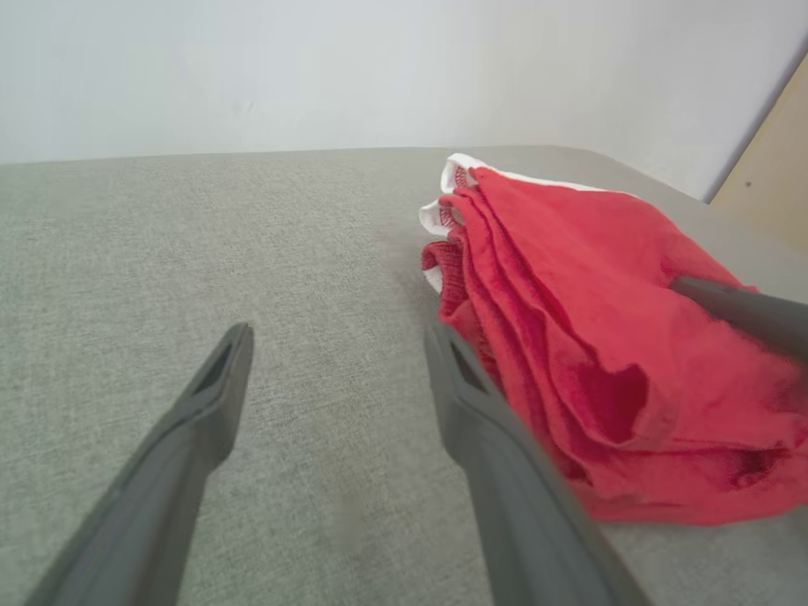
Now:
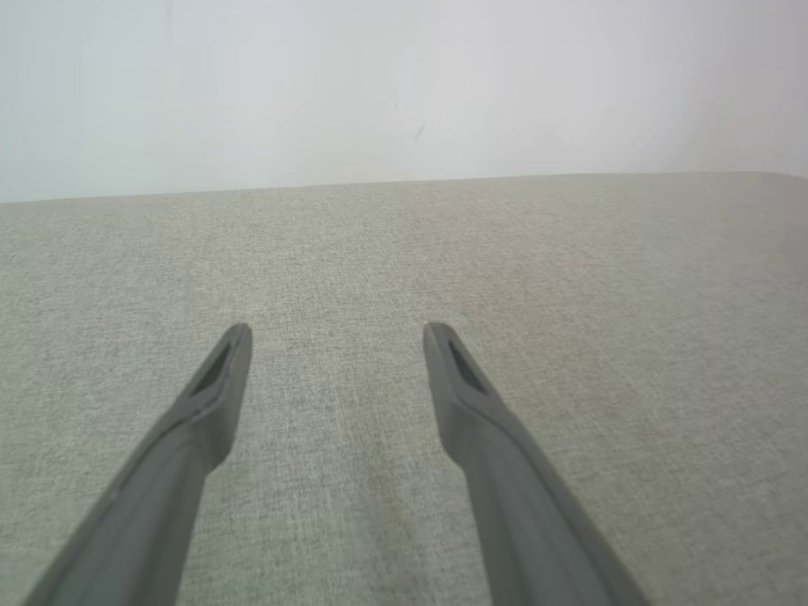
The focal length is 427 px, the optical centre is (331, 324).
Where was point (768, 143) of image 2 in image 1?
[561, 124]
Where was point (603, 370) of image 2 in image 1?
[329, 323]
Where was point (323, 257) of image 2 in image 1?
[69, 232]
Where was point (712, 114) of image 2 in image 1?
[511, 97]
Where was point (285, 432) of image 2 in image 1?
out of view
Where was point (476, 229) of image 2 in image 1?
[250, 199]
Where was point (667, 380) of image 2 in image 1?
[387, 328]
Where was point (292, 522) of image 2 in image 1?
out of view
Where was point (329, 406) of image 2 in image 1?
[22, 384]
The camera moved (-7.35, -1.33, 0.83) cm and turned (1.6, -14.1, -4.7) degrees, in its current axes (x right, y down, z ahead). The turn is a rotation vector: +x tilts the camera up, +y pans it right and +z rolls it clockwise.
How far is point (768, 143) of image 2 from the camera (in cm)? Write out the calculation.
In image 1: (561, 124)
Lens distortion: too large to triangulate
Depth by eye ≈ 63.6 cm
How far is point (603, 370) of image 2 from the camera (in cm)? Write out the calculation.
In image 1: (329, 323)
Lens distortion: small
Corrected for the turn = (329, 323) rotated by (-1.6, 14.1, 4.7) degrees = (436, 339)
Shift in x = 436 - 603 = -167 px
Pixels from centre = 436 - 331 = 105 px
Depth = (focal length · move right - pixels from centre · move ahead) / shift = (427 · (-7.35) - 105 · 0.83) / (-167) = (-3138.45 - 87.15) / (-167) = -3225.6 / (-167) = 19.3 cm
